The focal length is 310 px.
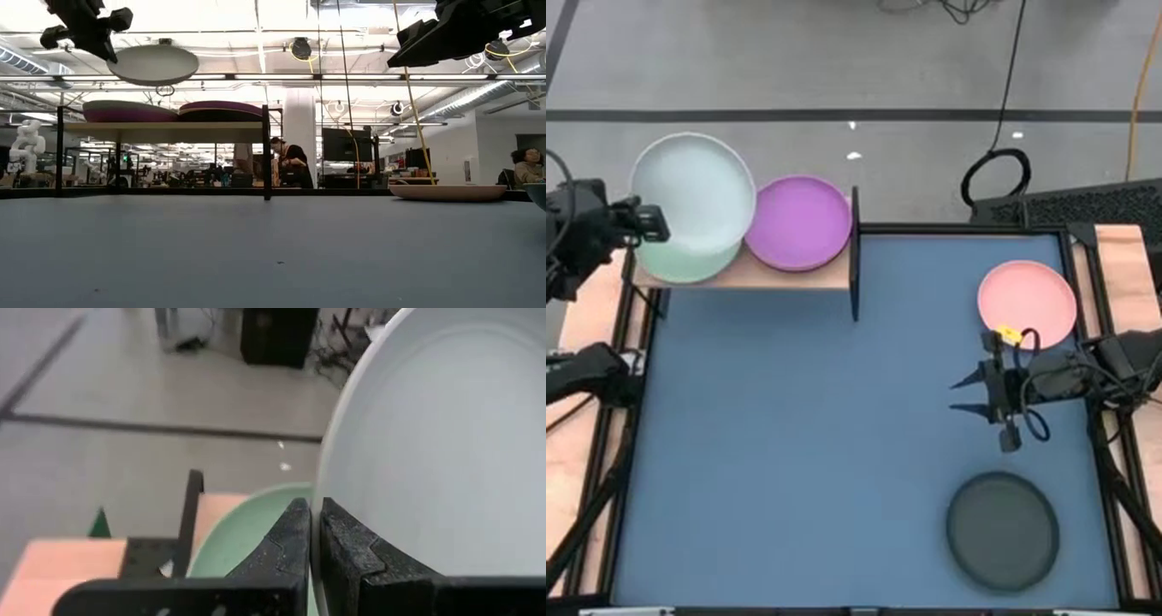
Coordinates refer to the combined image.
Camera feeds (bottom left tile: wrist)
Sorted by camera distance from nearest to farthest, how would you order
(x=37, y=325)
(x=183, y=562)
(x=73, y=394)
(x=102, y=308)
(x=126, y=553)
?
(x=183, y=562) < (x=126, y=553) < (x=73, y=394) < (x=37, y=325) < (x=102, y=308)

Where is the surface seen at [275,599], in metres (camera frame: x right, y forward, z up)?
(0.000, 0.034, -0.015)

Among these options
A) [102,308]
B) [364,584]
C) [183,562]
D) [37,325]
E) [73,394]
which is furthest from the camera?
[102,308]

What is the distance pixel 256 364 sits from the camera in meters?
2.298

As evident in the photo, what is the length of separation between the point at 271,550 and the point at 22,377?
7.686 feet

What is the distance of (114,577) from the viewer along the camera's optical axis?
37.1 centimetres

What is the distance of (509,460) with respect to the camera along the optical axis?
129mm

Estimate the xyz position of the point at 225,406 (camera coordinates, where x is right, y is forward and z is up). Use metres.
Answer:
(-0.290, 1.931, 0.344)

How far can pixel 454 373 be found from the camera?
11.7 cm

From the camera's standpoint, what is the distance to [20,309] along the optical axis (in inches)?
90.20

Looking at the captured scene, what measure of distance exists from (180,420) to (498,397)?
1798 millimetres

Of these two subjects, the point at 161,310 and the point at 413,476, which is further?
the point at 161,310

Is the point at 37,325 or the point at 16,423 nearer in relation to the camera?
the point at 16,423

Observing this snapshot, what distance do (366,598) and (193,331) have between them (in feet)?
8.865

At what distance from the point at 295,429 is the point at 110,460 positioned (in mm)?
1005

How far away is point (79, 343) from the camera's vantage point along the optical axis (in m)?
2.141

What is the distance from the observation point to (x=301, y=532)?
7.4 centimetres

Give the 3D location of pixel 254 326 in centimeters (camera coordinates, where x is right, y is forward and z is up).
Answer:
(-12.6, 213.1, 93.2)

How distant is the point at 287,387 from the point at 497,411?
82.54 inches

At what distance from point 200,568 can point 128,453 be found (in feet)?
5.011

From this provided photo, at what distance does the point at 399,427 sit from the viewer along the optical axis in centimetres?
11.7

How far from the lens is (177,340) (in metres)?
2.332

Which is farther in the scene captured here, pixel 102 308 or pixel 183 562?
pixel 102 308
